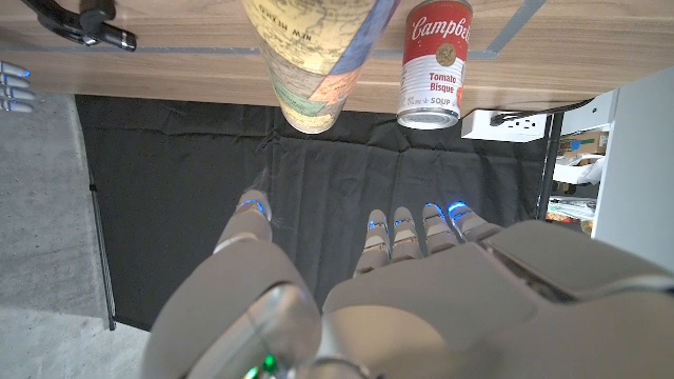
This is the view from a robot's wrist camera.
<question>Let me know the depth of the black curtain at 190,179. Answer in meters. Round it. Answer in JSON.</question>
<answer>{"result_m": 0.84}</answer>
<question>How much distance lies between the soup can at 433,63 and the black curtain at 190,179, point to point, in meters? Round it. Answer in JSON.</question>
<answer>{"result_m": 0.87}</answer>
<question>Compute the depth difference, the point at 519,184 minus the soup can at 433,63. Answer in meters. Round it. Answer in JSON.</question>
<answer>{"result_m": 0.40}</answer>
